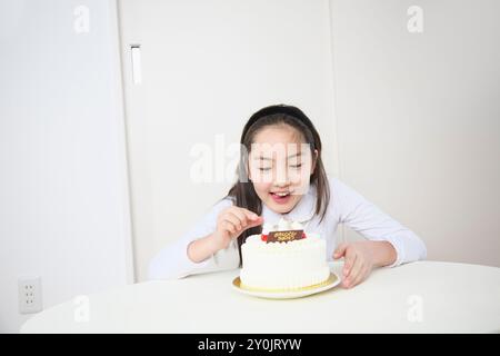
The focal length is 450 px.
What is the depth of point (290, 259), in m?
0.849
